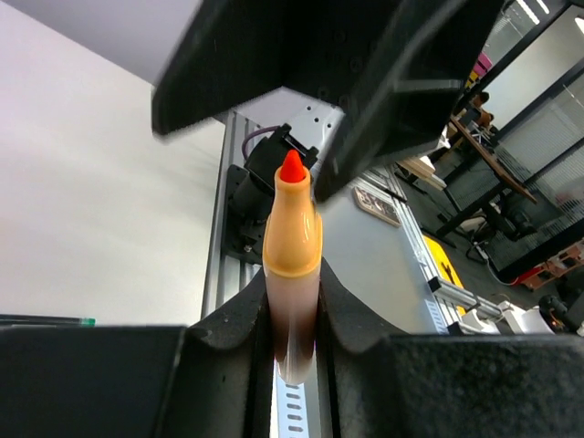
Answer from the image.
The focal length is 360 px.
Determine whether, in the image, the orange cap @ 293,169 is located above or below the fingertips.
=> above
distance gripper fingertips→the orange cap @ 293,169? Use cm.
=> approximately 7.8 cm
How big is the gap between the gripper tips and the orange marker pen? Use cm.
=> approximately 6.8 cm
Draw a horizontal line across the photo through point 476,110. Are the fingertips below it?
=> yes
